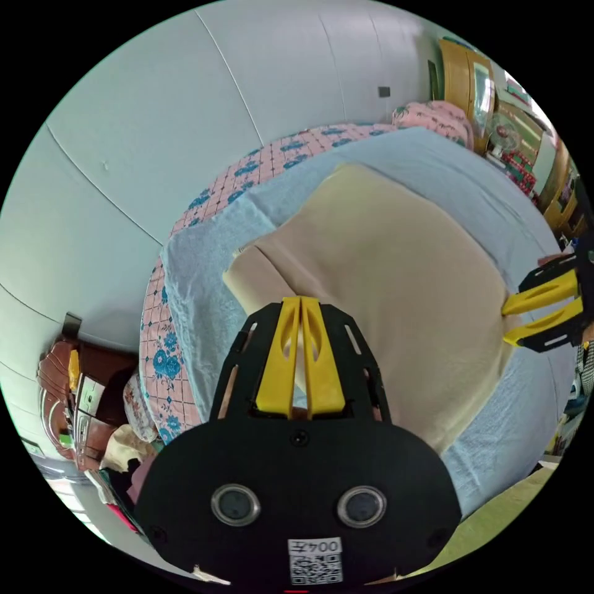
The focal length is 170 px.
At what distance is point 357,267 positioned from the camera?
0.240m

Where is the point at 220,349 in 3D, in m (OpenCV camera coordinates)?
(-0.134, 0.081, 0.276)

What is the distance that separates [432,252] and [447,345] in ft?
0.455

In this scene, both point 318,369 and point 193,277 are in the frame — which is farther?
point 193,277

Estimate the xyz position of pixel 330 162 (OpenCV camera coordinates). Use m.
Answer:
(0.091, -0.401, 0.405)

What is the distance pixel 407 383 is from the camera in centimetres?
17.4

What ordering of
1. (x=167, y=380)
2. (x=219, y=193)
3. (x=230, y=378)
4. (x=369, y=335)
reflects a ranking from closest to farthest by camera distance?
(x=230, y=378) → (x=369, y=335) → (x=167, y=380) → (x=219, y=193)

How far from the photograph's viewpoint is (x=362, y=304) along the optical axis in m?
0.219

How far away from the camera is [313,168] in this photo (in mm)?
406

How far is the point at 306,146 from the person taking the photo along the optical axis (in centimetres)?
49.5

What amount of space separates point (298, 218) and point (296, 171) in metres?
0.242

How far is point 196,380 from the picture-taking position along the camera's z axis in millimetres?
247

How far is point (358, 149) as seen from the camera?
0.413 meters

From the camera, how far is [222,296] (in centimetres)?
31.5

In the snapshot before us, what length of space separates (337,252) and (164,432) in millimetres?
503

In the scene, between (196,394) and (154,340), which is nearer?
(196,394)

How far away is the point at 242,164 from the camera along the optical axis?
1.773 ft

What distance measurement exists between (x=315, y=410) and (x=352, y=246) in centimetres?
24.3

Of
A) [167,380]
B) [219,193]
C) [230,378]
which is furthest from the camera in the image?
[219,193]

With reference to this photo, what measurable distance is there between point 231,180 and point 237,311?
1.655ft

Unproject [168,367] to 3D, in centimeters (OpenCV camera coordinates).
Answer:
(-27.7, 13.9, 29.4)

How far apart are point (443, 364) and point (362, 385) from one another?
0.192 m

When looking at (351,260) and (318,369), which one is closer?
(318,369)
